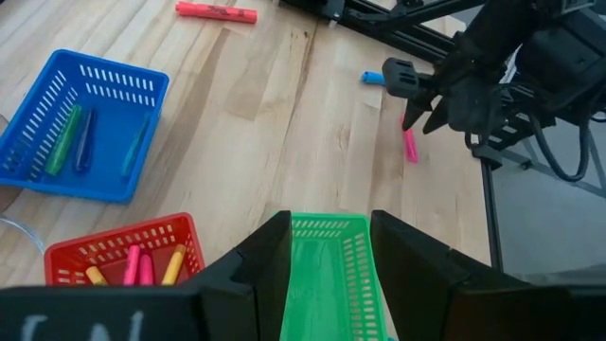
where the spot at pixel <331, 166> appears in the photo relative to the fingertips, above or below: above
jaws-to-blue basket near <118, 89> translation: 9 inches to the left; 1 inch up; 11 inches forward
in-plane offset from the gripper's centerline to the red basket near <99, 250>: 8 inches to the left; 4 inches down
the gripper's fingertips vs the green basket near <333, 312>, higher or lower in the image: higher
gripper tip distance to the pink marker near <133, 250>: 10 inches
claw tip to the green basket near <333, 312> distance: 11 inches
